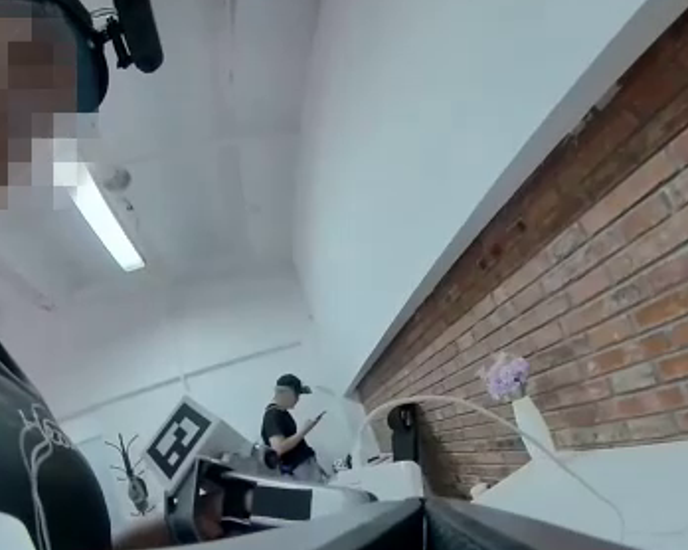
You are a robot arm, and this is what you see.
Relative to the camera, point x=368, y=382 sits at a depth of 7.7 ft.
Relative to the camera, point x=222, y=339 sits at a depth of 10.1 ft.
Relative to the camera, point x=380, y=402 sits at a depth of 7.1 ft.
